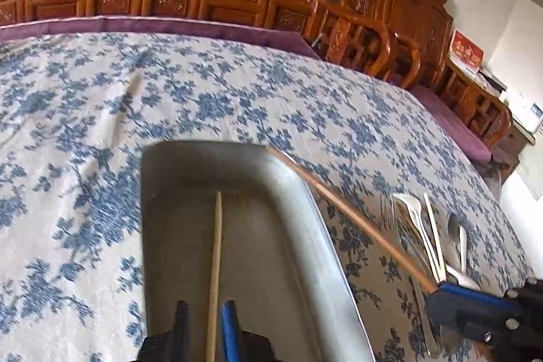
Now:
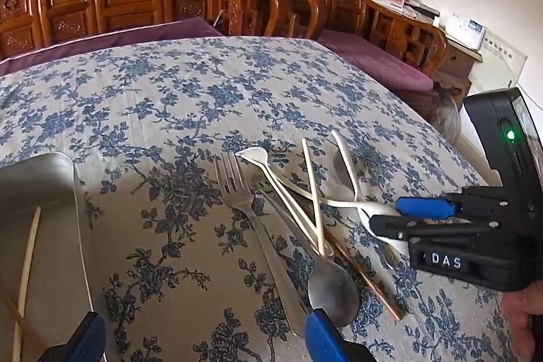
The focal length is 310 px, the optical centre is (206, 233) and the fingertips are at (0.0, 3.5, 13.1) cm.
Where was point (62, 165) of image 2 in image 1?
[272, 161]
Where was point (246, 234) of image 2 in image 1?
[400, 269]
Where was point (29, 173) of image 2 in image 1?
[234, 157]
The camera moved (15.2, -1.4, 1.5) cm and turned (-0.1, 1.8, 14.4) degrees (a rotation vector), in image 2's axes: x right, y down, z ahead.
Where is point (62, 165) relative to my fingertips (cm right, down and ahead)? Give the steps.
Match in image 1: (272, 161)
Lens distortion: too large to triangulate
Estimated depth ≈ 23.0 cm
Right of the camera ≈ -11.9 cm
Down from the camera ≈ -5.6 cm
Offset = (right, down, depth) - fingertips = (-11.9, -5.6, 23.0) - (0.0, 3.5, 13.1) = (-11.9, -9.1, 9.9) cm
Would closing now pinch that exact spot? no
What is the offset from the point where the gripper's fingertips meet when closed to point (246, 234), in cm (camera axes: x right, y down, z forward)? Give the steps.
Match in image 1: (400, 269)
Lens distortion: too large to triangulate
Estimated depth ≈ 25.1 cm
Right of the camera = (x - centre x) · depth / focal length = (246 - 206) · 25.1 / 310 = 3.2 cm
Down from the camera = (y - centre y) · depth / focal length = (234 - 233) · 25.1 / 310 = 0.1 cm
Offset = (right, down, depth) - fingertips = (3.2, 0.1, 25.1) - (0.0, 3.5, 13.1) = (3.2, -3.4, 12.0) cm
Would closing now pinch that exact spot? no
